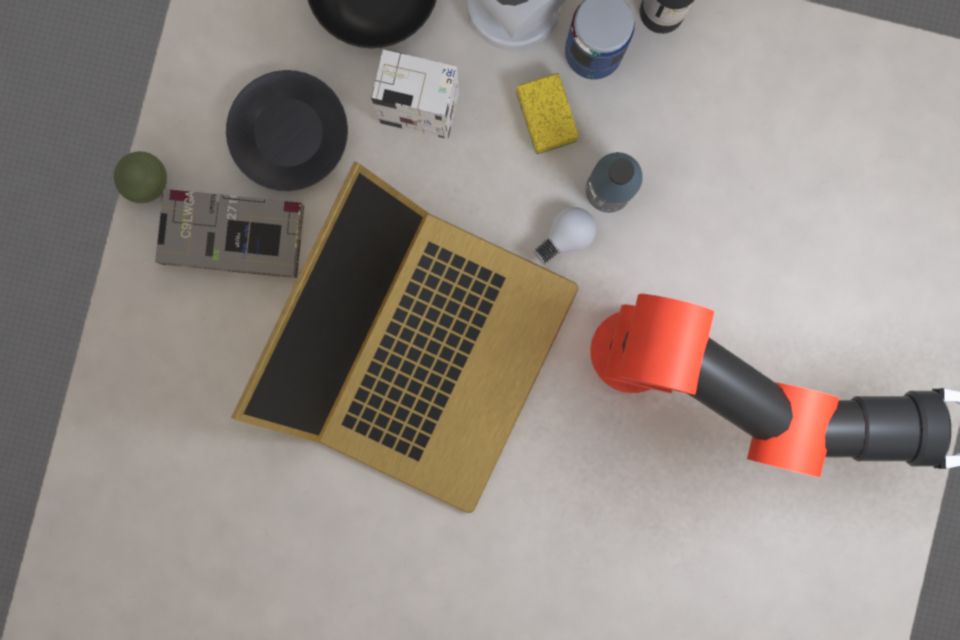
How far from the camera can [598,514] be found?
5.623 feet

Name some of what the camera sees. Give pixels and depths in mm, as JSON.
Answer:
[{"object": "plate", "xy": [286, 130], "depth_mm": 1730}, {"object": "jar", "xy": [599, 37], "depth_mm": 1590}]

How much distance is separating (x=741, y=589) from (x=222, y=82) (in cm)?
94.5

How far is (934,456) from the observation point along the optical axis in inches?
56.43

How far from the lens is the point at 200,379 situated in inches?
67.71

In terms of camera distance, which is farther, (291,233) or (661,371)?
(291,233)

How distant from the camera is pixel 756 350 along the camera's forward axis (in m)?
1.724

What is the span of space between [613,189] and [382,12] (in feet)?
1.322

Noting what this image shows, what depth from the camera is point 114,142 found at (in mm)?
2365

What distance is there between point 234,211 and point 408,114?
0.861 feet

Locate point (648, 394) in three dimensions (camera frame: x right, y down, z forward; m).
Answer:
(0.219, 0.097, 1.721)

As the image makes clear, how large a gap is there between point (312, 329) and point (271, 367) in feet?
0.246

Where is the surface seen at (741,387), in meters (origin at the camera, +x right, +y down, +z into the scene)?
(0.274, 0.071, 1.386)

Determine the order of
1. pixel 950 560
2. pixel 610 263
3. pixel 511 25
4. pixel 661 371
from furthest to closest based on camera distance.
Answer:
pixel 950 560, pixel 610 263, pixel 511 25, pixel 661 371

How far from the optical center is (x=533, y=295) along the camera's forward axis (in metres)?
1.714

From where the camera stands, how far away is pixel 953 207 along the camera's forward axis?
5.685 feet

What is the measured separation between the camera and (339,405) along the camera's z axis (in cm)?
170.7

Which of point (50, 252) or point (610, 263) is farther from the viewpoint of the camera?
point (50, 252)
